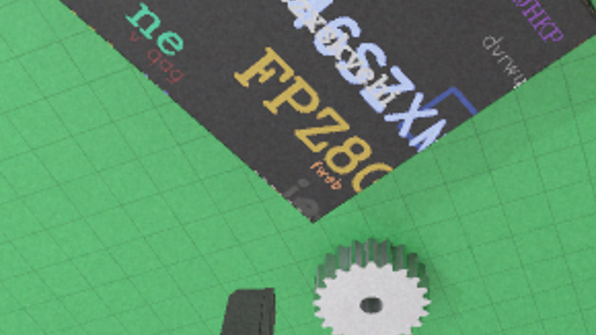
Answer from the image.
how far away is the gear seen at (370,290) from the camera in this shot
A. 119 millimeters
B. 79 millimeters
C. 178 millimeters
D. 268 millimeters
D
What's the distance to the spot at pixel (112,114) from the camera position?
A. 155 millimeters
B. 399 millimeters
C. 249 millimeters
C
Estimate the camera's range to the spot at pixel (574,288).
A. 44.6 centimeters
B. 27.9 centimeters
B
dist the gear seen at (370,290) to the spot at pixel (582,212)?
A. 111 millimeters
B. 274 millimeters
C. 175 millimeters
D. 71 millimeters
D
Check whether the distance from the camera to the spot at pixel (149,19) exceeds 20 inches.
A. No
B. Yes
A
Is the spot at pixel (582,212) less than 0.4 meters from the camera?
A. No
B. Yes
B
